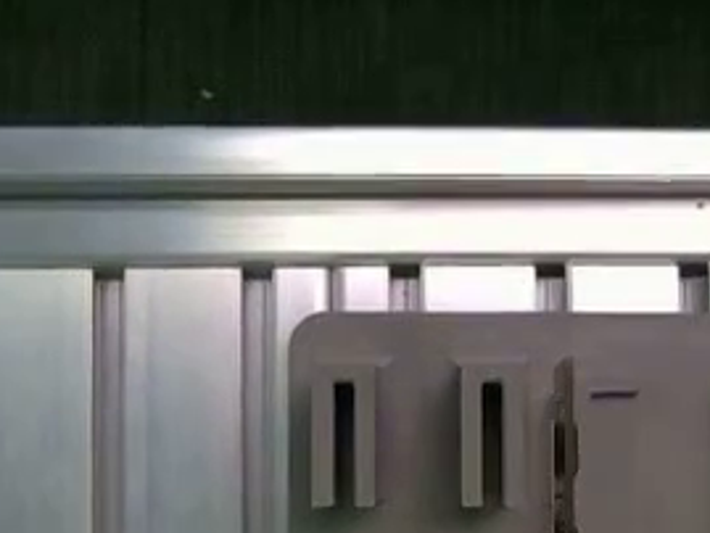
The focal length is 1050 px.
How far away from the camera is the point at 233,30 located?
1.15 meters

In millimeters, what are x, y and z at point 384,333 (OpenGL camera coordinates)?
(8, -18, -277)

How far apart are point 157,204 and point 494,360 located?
0.338 feet

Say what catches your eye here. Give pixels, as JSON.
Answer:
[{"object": "ram", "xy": [560, 529]}]

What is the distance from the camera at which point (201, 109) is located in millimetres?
1134

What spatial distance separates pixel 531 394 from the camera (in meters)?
0.27

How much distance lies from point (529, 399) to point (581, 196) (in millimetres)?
59

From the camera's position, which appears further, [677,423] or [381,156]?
[381,156]

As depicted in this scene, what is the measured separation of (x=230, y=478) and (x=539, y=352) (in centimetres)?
8.9

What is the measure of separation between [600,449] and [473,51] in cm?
91.2

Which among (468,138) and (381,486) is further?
(468,138)

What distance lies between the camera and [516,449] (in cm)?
24.8

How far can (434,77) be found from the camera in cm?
112.5

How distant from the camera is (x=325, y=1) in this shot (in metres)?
1.14

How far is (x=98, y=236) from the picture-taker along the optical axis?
11.52 inches

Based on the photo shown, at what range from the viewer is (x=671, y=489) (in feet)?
0.87

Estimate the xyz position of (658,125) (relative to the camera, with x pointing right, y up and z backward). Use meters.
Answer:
(0.325, 0.151, -1.108)
